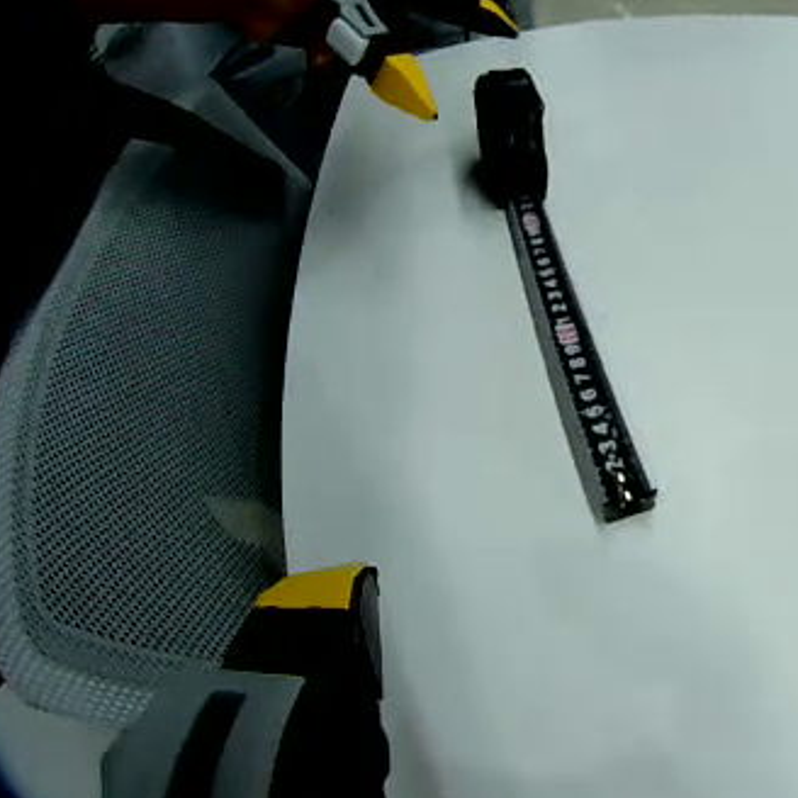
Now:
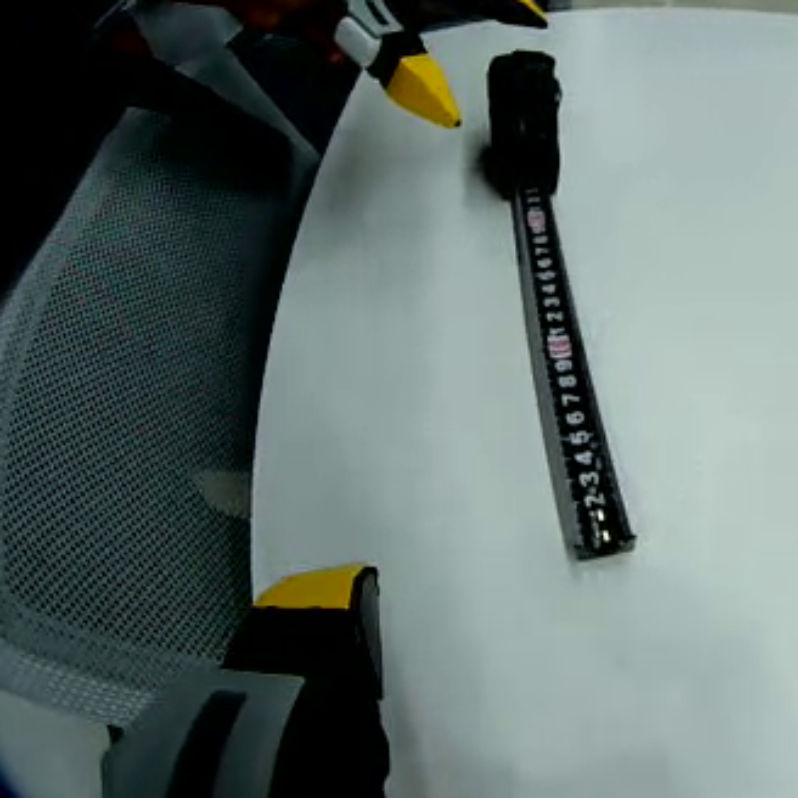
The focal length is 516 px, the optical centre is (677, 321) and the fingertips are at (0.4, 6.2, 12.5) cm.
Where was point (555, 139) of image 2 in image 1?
[542, 148]
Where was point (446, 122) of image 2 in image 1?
[426, 116]
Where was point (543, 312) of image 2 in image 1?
[548, 304]
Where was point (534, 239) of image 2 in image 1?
[530, 241]
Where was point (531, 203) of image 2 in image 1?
[525, 209]
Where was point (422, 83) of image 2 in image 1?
[404, 80]
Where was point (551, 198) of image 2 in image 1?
[542, 203]
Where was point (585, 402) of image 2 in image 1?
[596, 379]
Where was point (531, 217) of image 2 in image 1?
[526, 222]
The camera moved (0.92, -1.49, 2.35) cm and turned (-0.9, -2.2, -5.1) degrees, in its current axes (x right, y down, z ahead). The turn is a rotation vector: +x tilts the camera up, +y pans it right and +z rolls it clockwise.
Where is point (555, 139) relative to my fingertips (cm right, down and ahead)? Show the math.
Match in image 1: (542, 148)
Lens distortion: small
With the camera's turn undone = (542, 148) rotated by (0.9, 2.2, 5.1) degrees = (578, 130)
Shift in x = 578 − 555 = 23 px
Pixels from centre = 578 − 677 = -99 px
Depth = (focal length × move right − pixels from centre × move ahead) / shift = (516 × 0.92 − (-99) × 2.35) / 23 = (474.72 − (-232.65)) / 23 = 707.37 / 23 = 30.8 cm
Right of the camera ≈ -7.8 cm
Down from the camera ≈ -11.6 cm
From the fingertips = (right, down, depth) − fingertips = (-7.8, -11.6, 30.8) − (0.4, 6.2, 12.5) = (-8.2, -17.8, 18.3) cm
Would closing now pinch that exact spot? no
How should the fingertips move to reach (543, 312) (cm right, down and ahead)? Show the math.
Match in image 1: (548, 304)
Lens distortion: small
With the camera's turn undone = (548, 304) rotated by (0.9, 2.2, 5.1) degrees = (571, 286)
Shift in x = 571 − 543 = 28 px
Pixels from centre = 571 − 677 = -106 px
Depth = (focal length × move right − pixels from centre × move ahead) / shift = (516 × 0.92 − (-106) × 2.35) / 28 = (474.72 − (-249.1)) / 28 = 723.82 / 28 = 25.9 cm
Right of the camera ≈ -6.9 cm
Down from the camera ≈ -0.5 cm
From the fingertips = (right, down, depth) − fingertips = (-6.9, -0.5, 25.9) − (0.4, 6.2, 12.5) = (-7.3, -6.7, 13.4) cm
Would closing now pinch that exact spot? no
